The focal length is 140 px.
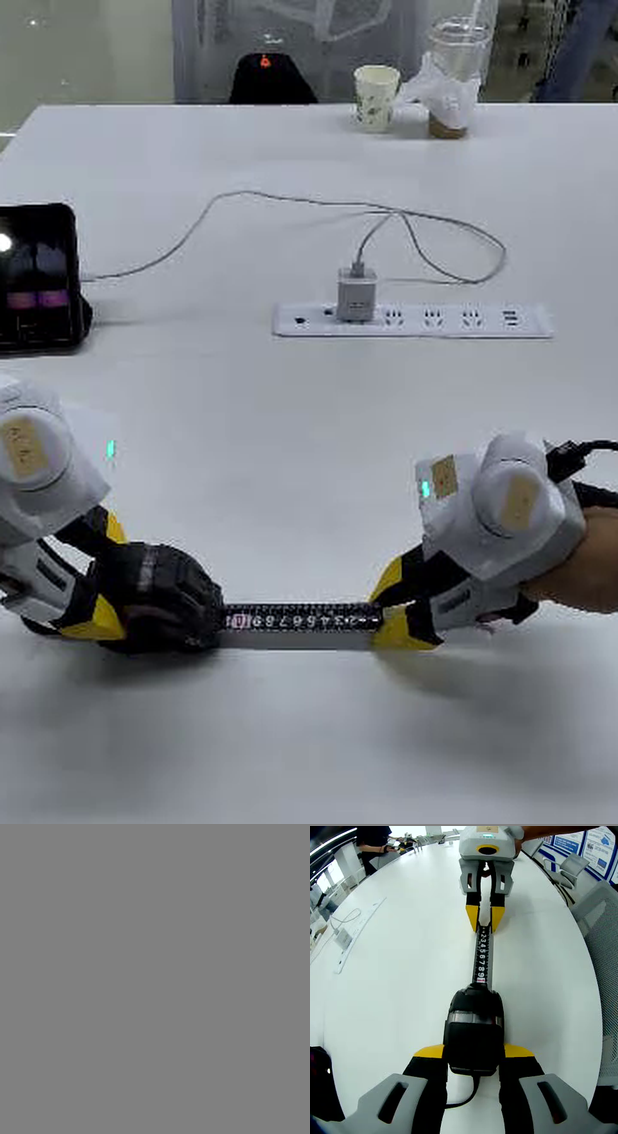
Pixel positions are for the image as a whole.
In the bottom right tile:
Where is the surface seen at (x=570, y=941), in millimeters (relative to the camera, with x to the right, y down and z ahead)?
(224, -84, 214)

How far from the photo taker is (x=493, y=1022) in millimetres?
85

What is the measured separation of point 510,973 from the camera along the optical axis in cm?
19.8

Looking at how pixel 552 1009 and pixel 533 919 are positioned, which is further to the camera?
pixel 533 919

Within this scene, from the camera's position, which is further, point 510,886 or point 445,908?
point 445,908

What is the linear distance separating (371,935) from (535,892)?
464mm

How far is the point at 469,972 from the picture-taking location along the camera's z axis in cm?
20.5

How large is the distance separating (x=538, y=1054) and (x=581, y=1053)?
8.9cm

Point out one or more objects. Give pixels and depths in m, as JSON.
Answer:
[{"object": "blade", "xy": [482, 954], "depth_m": 0.209}]

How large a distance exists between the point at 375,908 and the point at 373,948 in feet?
0.708

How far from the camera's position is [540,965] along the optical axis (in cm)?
19.9

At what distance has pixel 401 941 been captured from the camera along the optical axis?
24.9 cm

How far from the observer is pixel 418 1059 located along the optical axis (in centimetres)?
7.9

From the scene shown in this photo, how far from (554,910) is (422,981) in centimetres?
35.0

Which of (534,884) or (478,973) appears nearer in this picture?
(478,973)

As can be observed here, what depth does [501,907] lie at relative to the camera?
189 mm

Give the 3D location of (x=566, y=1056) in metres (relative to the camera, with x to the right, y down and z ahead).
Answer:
(0.152, 0.117, 0.136)

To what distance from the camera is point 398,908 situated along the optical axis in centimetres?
30.9
